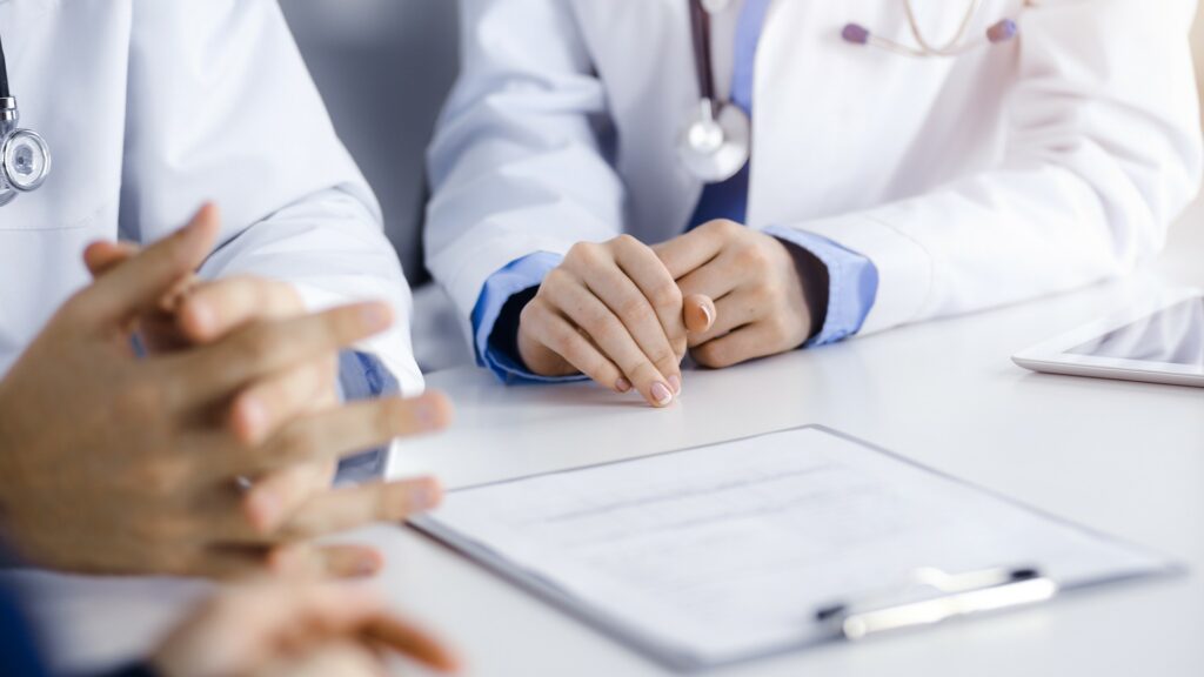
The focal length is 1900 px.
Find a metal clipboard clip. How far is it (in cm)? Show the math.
Pixel: (941, 603)
Edges: (817, 621), (1051, 580)
Apparent span = sqrt((1051 - 817)**2 + (621 - 580)**2) = 238 px
Actual span ~ 9.0 cm
Depth = focal length * actual span / apparent span = 1900 * 9.0 / 238 = 71.8 cm
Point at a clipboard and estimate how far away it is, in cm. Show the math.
Pixel: (784, 516)
Edges: (410, 522), (1182, 570)
Apparent span = sqrt((1182 - 410)**2 + (570 - 522)**2) = 773 px
Actual span ~ 31.5 cm
Depth = focal length * actual span / apparent span = 1900 * 31.5 / 773 = 77.4 cm
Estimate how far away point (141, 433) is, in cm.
73.7
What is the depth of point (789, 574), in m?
0.74
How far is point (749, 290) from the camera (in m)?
1.08
